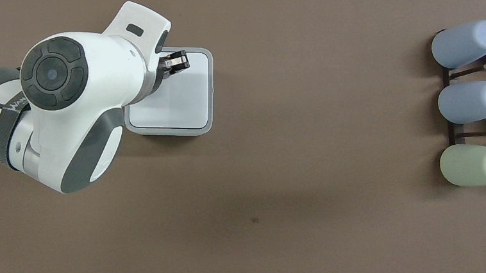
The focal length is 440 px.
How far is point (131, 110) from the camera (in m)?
0.755
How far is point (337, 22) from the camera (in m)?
0.902
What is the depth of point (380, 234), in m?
0.850
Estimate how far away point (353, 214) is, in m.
0.852
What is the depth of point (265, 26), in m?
0.899
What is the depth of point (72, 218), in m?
0.847
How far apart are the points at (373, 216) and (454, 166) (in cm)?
17.3
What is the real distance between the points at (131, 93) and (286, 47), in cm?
47.1
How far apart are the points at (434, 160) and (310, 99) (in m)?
0.267
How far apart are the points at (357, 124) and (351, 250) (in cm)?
24.6
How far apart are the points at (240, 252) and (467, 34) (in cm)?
57.6
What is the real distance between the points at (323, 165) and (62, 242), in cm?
52.9
